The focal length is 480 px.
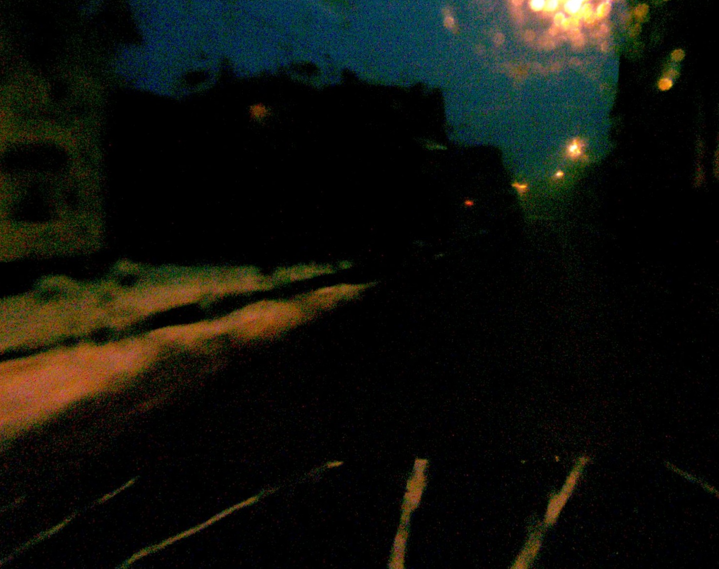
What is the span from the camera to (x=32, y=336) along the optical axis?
6.29 m

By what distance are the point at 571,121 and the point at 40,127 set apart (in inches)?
397

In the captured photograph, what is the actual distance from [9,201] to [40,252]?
113 cm

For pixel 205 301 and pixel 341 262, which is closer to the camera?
pixel 205 301

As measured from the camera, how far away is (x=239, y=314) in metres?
7.90

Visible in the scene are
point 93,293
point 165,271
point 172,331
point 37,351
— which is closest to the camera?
point 37,351

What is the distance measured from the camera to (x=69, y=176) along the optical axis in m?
9.96

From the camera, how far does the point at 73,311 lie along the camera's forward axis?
24.8ft

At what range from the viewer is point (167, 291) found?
9170mm

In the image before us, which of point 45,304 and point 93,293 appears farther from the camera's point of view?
point 93,293

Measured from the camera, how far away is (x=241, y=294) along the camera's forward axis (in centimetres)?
946

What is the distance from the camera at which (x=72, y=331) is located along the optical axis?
257 inches

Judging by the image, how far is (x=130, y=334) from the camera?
22.2ft

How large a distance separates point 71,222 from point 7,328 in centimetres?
415

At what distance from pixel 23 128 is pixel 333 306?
6030 millimetres

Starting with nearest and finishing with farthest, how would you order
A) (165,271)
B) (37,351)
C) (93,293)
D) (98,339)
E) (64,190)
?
(37,351) → (98,339) → (93,293) → (64,190) → (165,271)

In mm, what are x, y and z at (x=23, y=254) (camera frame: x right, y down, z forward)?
(-5647, -597, 9018)

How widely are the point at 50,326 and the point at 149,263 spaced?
8.43 m

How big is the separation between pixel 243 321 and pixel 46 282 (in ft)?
16.0

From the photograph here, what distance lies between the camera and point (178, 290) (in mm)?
9224

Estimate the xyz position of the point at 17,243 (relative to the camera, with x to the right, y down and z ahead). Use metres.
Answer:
(-5.66, -0.78, 8.85)

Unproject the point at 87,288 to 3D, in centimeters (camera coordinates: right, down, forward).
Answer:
(-536, -2, 1054)

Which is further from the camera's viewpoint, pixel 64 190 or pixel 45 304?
pixel 64 190
